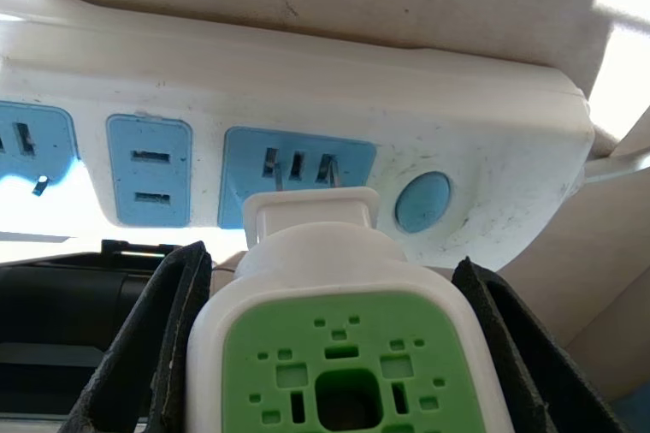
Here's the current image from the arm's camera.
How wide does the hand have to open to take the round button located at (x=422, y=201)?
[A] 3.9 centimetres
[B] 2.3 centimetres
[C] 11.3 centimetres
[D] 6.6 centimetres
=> B
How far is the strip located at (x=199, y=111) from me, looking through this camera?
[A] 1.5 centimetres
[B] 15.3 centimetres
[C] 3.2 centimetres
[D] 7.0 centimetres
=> B
